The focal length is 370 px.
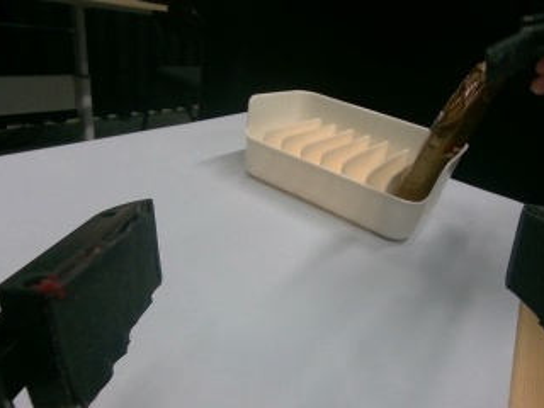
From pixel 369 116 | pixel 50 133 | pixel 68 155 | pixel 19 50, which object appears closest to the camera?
pixel 68 155

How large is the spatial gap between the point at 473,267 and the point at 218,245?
0.247m

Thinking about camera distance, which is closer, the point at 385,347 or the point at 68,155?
the point at 385,347

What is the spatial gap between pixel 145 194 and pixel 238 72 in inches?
45.98

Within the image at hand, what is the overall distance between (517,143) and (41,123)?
2.224 meters

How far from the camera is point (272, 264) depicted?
31.0 centimetres

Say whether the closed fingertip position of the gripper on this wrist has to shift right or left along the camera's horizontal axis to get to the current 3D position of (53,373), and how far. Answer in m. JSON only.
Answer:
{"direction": "left", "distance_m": 0.051}

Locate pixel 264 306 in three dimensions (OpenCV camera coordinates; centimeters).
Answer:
(-0.5, 7.3, 26.5)

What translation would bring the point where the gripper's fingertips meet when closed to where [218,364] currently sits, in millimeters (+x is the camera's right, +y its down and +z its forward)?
(-49, 87, 106)

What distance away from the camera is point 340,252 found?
0.339m

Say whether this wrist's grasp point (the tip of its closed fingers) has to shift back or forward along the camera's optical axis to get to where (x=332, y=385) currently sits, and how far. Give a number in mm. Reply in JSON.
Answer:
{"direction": "forward", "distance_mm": 103}

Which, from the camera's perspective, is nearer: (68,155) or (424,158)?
(424,158)

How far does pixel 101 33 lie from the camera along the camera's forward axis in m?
2.197

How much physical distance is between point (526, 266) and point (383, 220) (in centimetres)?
28.2

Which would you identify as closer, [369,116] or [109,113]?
[369,116]

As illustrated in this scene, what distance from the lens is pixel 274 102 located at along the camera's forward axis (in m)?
0.468

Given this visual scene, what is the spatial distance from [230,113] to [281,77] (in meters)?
0.358

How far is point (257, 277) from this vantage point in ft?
0.959

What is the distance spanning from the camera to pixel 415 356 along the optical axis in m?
0.243

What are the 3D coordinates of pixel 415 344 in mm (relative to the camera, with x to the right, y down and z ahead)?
(101, 99, 252)

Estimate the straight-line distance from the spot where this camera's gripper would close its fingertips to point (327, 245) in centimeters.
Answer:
24.0

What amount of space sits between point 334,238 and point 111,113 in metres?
2.421

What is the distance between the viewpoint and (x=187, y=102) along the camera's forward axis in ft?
8.767

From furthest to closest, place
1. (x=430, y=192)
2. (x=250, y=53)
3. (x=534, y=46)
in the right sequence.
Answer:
1. (x=250, y=53)
2. (x=430, y=192)
3. (x=534, y=46)

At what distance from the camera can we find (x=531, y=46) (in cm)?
24.2

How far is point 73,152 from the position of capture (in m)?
0.441

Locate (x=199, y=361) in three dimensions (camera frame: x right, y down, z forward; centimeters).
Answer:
(-4.2, 9.2, 21.9)
